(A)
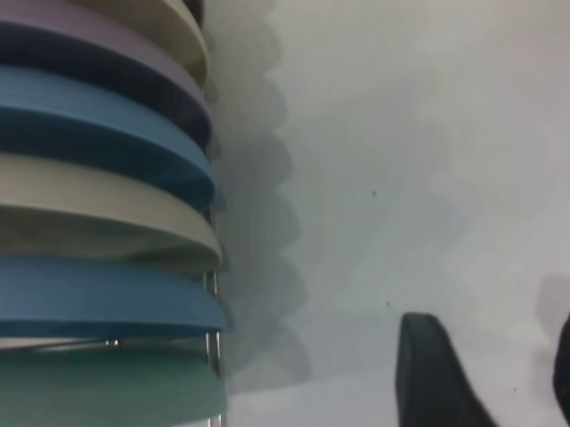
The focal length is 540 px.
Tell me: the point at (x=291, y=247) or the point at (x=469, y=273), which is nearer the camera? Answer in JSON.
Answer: {"value": "point at (x=469, y=273)"}
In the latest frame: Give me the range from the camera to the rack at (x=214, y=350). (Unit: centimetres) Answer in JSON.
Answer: {"value_cm": 33.5}
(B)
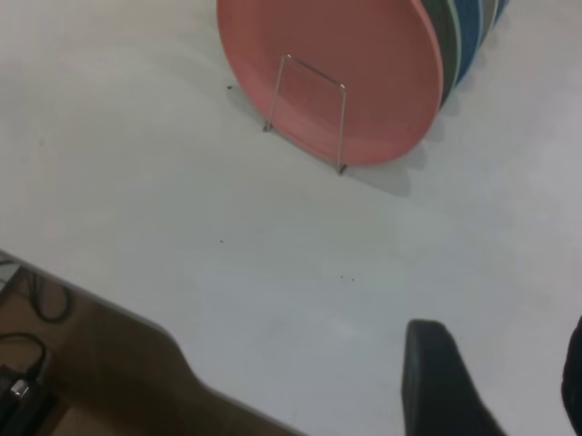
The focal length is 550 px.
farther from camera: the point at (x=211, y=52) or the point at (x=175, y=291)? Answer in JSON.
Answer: {"value": "point at (x=211, y=52)"}
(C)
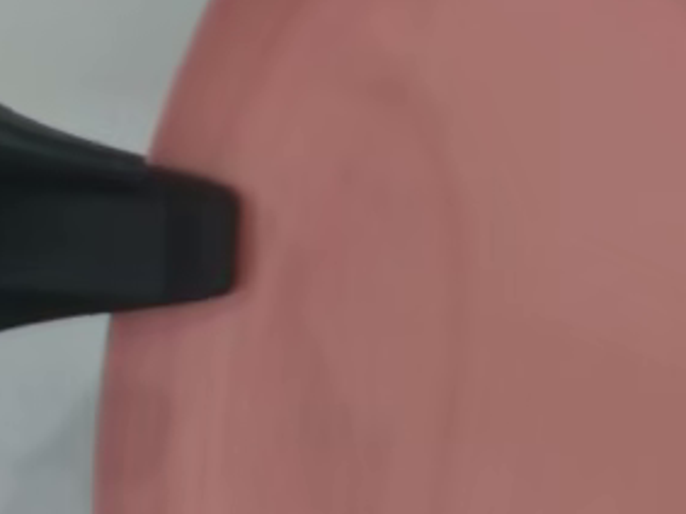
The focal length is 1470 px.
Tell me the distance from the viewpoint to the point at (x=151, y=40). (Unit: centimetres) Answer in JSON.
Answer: {"value_cm": 58.6}
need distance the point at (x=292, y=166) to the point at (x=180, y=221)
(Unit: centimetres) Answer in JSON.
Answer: {"value_cm": 2.6}
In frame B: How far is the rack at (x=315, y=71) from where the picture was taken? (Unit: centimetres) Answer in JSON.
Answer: {"value_cm": 47.6}
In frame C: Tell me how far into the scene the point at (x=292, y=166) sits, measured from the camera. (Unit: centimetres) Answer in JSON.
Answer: {"value_cm": 30.9}
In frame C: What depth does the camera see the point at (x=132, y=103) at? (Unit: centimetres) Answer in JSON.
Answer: {"value_cm": 57.8}
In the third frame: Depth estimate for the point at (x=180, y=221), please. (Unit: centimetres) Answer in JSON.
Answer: {"value_cm": 30.6}
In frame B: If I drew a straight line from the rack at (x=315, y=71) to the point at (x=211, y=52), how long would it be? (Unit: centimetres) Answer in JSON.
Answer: {"value_cm": 14.4}
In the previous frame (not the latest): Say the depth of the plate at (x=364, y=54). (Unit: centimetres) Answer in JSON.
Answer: {"value_cm": 43.9}
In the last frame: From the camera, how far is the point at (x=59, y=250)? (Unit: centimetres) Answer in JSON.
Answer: {"value_cm": 30.1}
